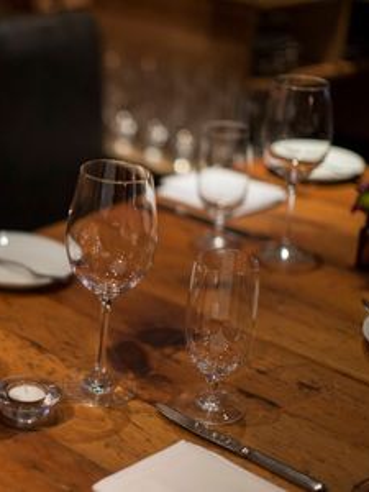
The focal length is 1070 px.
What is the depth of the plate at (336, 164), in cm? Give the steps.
Opposite edges: (312, 170), (364, 170)
Actual size: about 10.7 cm
Apparent size = 364 - 312 = 52 px
Depth = focal length * actual size / apparent size = 1070 * 10.7 / 52 = 220.2 cm
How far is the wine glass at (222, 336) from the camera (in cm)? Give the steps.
Opposite edges: (228, 247), (210, 425)
Actual size: about 21.7 cm
Apparent size = sqrt((228 - 210)^2 + (425 - 247)^2) = 179 px
Depth = focal length * actual size / apparent size = 1070 * 21.7 / 179 = 129.7 cm
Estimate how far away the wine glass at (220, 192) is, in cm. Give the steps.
Opposite edges: (222, 120), (222, 248)
Actual size: about 22.9 cm
Apparent size = 248 - 120 = 128 px
Depth = focal length * actual size / apparent size = 1070 * 22.9 / 128 = 191.4 cm
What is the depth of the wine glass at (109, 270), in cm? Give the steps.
Opposite edges: (111, 158), (111, 403)
Actual size: about 30.8 cm
Apparent size = 403 - 158 = 245 px
Depth = focal length * actual size / apparent size = 1070 * 30.8 / 245 = 134.5 cm
